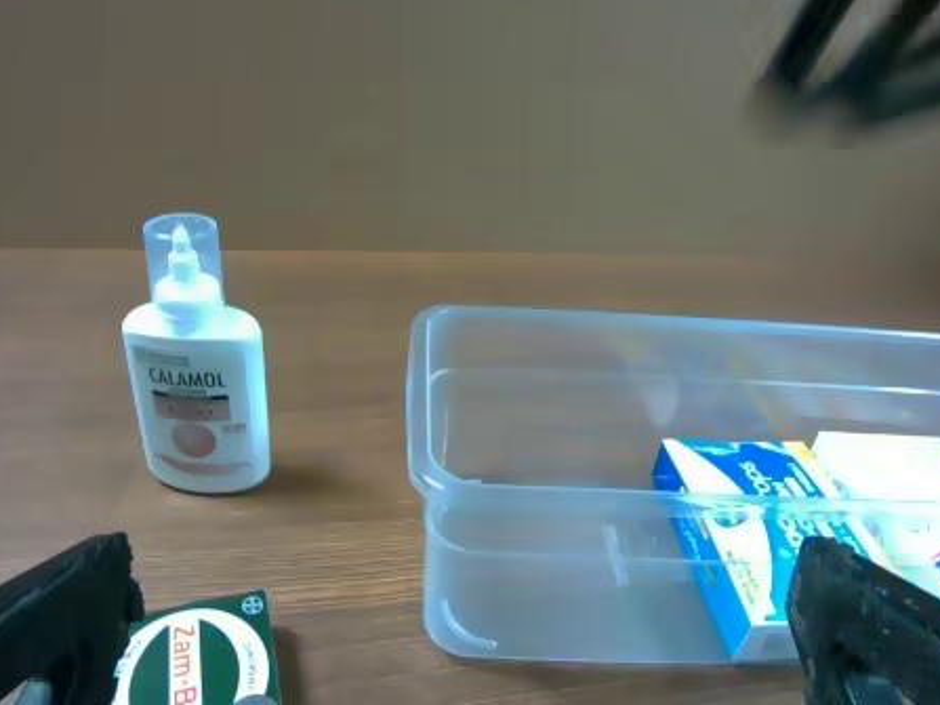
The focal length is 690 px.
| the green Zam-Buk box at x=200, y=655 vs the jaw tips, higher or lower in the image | lower |
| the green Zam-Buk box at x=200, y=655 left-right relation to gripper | left |
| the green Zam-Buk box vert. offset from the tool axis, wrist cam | down by 13.5 cm |
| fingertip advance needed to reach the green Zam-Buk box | 9.2 cm |
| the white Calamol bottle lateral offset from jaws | left by 11.8 cm |
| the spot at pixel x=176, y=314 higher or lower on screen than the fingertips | higher |
